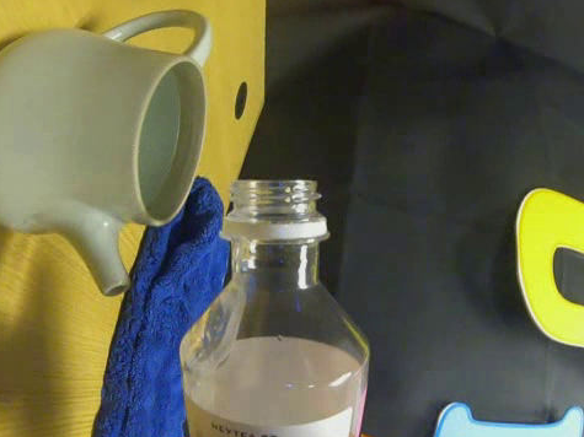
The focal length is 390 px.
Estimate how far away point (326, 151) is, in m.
0.638
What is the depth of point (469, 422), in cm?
48.4
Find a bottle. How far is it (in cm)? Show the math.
Pixel: (277, 344)
Endpoints: (183, 380), (366, 380)
Apparent size = 366 − 183 = 183 px
Actual size ≈ 5.1 cm
Distance = focal length × actual size ÷ apparent size = 390 × 5.1 ÷ 183 = 10.9 cm
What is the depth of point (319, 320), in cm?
10.4
